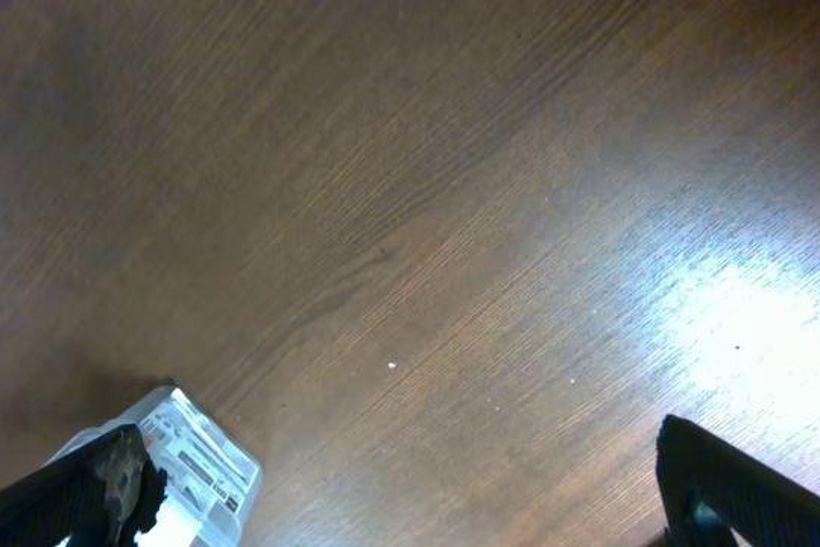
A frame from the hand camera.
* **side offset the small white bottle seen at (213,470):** left by 126 mm
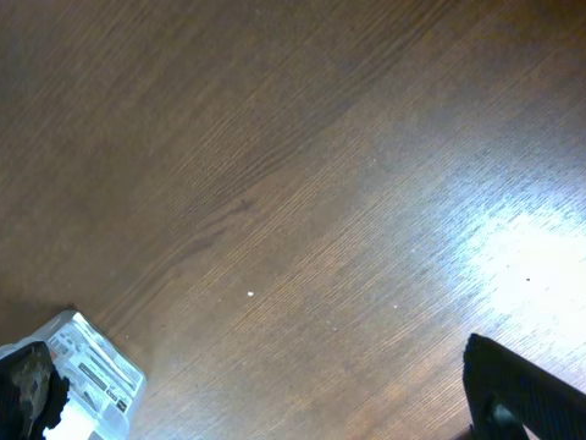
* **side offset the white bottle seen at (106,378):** left by 126 mm
